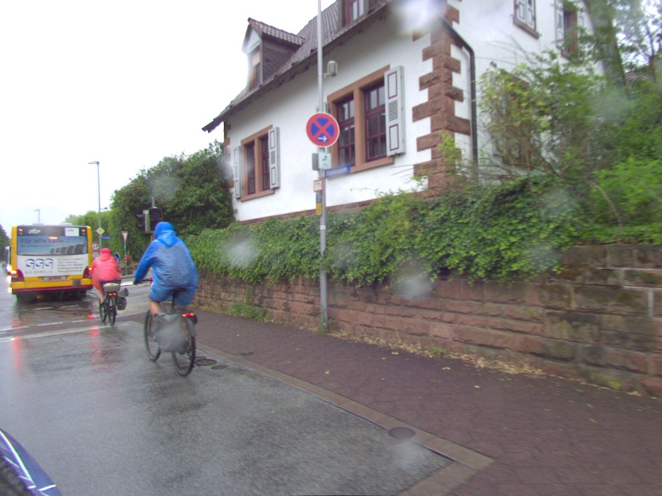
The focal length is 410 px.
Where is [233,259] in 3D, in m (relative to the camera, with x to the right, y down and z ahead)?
(-2.38, 0.28, 10.18)

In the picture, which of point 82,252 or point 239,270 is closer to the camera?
point 239,270

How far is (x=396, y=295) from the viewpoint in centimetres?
609

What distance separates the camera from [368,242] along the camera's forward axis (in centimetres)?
654

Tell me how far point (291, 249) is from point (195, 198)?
726cm

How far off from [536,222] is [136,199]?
13394 mm

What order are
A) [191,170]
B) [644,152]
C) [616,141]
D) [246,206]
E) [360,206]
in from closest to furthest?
[616,141] < [644,152] < [360,206] < [246,206] < [191,170]

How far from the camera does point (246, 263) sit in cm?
962

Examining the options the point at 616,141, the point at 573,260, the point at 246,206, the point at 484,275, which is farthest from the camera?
the point at 246,206

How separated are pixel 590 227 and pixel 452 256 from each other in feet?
5.11

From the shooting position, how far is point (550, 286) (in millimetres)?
4437

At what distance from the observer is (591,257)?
13.9 feet

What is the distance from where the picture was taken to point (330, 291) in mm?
7158

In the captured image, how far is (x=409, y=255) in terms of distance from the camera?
5707 millimetres

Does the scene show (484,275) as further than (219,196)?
No

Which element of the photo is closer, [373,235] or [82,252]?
[373,235]

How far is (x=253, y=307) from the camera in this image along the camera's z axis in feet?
30.8

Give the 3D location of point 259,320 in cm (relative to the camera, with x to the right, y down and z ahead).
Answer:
(-156, 153, 901)

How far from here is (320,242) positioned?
25.6ft

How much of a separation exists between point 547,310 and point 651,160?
13.9ft

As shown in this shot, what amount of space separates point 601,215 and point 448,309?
209 centimetres

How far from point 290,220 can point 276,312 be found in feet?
13.3

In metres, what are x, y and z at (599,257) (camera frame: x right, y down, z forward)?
(2.76, 0.09, 4.18)
